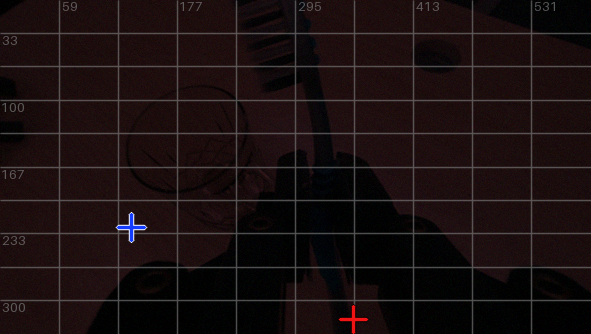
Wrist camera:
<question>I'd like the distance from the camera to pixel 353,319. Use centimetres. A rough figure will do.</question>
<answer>22</answer>
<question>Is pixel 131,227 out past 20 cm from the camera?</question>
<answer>yes</answer>
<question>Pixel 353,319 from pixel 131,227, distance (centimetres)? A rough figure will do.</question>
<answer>20</answer>
